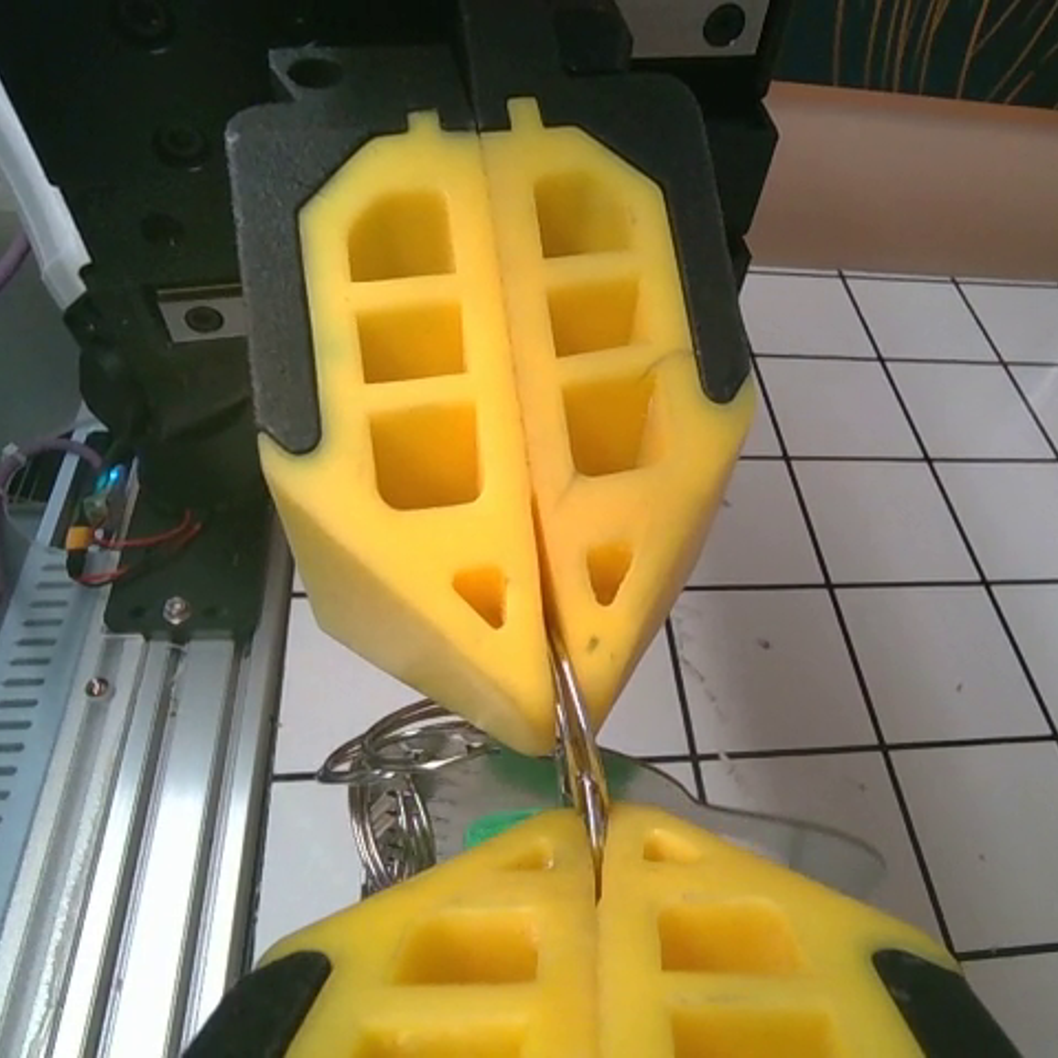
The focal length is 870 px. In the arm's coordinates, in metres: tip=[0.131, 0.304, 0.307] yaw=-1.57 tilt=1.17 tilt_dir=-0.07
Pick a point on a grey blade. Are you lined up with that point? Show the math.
Grey blade: pixel (765, 832)
Where the gripper would land, going straight down: (596, 859)
Gap right in the image ~ 0.131 m
Gap up in the image ~ 0.124 m
Image right, in the arm's axes = (cos(yaw), sin(yaw)) = (cos(-1.57), sin(-1.57)) = (0.001, -1.000)
Image up, in the arm's axes = (-sin(yaw), cos(yaw)) = (1.000, 0.001)
Move = gap right * image right + gap up * image up = 0.131 * (0.001, -1.000) + 0.124 * (1.000, 0.001) = (0.124, -0.131) m
Target = tip + move = (0.131, 0.304) + (0.124, -0.131) = (0.255, 0.173) m
Length of the move = sqrt(0.124**2 + (-0.131)**2) = 0.180 m
Lined up (within 0.02 m)? 0.180 >= 0.02, so no
